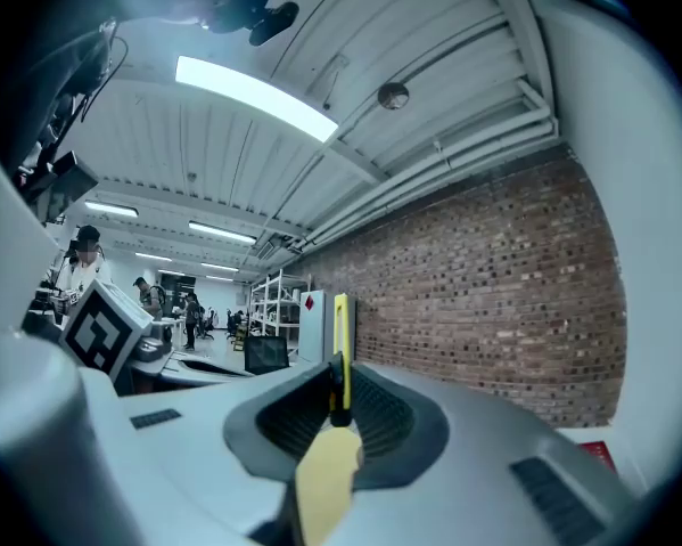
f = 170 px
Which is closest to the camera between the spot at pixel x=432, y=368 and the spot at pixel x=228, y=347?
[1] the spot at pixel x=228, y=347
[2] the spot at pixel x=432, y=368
2
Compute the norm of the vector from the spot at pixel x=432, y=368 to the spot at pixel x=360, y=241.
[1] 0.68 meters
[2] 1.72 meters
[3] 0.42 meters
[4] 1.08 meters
2
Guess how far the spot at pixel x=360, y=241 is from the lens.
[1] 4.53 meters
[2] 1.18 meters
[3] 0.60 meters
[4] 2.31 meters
4
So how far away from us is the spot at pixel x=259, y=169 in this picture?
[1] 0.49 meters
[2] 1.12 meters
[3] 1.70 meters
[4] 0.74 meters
3
